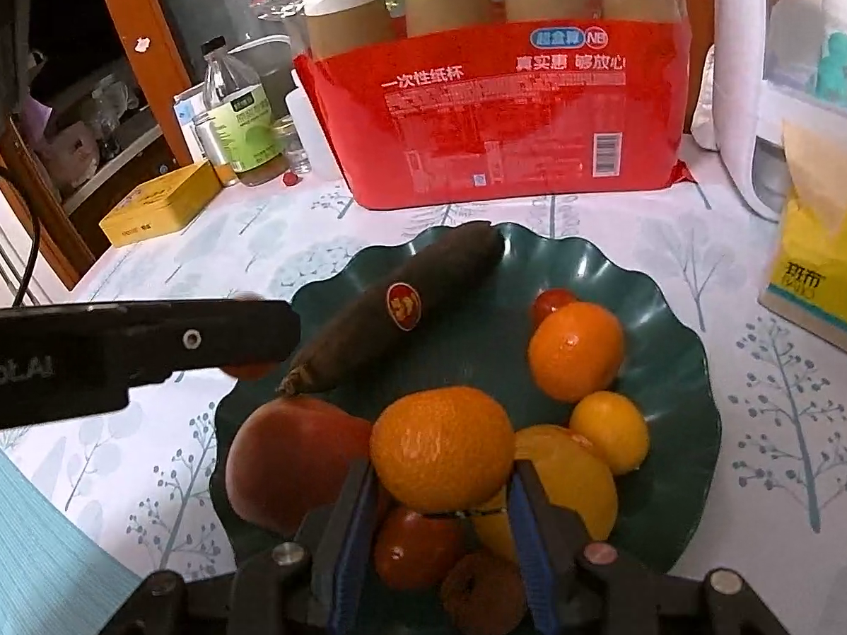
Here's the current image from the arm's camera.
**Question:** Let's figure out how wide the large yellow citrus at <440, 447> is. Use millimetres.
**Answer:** 38 mm

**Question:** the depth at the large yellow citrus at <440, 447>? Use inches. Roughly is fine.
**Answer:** 4 in

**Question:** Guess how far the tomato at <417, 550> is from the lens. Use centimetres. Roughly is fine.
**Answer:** 14 cm

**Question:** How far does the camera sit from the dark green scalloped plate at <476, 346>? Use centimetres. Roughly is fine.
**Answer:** 23 cm

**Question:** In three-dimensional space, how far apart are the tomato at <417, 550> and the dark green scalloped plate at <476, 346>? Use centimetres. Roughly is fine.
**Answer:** 12 cm

